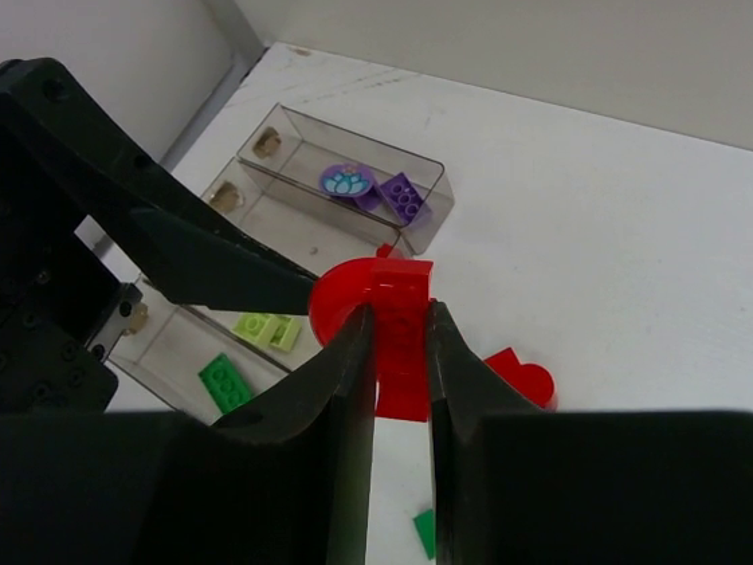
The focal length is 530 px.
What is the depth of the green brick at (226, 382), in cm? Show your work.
True span ~ 3.4 cm
Edge pixels: (210, 393), (240, 373)
Span in the image = sqrt((240 - 210)**2 + (393 - 373)**2) = 36 px
Distance from the camera = focal length * true span / span in the image = 530 * 3.4 / 36 = 50.1 cm
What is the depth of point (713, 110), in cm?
48.3
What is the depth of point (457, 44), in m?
0.578
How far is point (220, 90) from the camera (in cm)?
83.8
